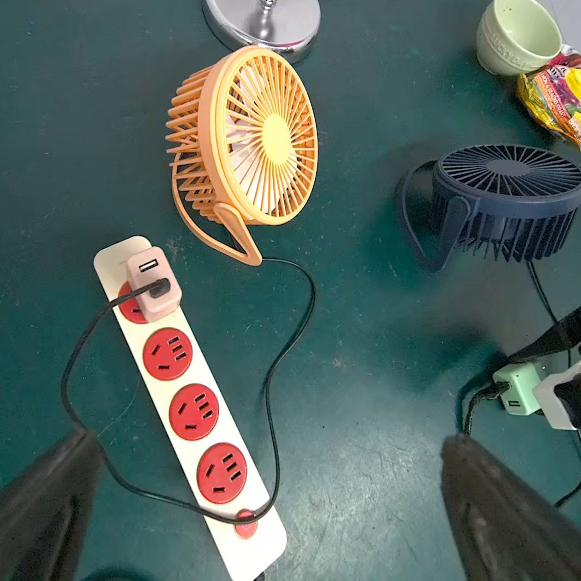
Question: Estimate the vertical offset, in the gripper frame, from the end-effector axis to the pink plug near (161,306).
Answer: Shift 5 cm down.

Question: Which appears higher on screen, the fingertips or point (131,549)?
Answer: The fingertips are higher in the camera image.

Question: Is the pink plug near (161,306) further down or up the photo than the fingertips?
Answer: In the photo, the pink plug near (161,306) appears further up.

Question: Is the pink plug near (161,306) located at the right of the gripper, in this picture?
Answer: nope

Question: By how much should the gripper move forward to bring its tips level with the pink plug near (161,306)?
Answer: Still 13 cm.

